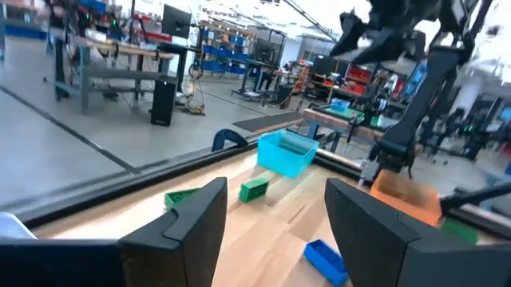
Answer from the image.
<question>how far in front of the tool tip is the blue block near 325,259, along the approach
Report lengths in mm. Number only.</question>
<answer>182</answer>
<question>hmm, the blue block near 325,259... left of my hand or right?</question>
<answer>right</answer>
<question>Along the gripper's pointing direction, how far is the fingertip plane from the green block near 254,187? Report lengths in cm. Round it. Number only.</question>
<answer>34</answer>
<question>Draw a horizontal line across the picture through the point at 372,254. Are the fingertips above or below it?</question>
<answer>Above</answer>
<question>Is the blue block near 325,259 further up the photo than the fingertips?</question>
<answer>No</answer>
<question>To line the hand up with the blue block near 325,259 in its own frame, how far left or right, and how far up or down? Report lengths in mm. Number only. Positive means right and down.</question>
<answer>82, 211</answer>
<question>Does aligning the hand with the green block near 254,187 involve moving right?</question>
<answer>No</answer>
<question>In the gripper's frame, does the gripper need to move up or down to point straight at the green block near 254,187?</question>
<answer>down</answer>
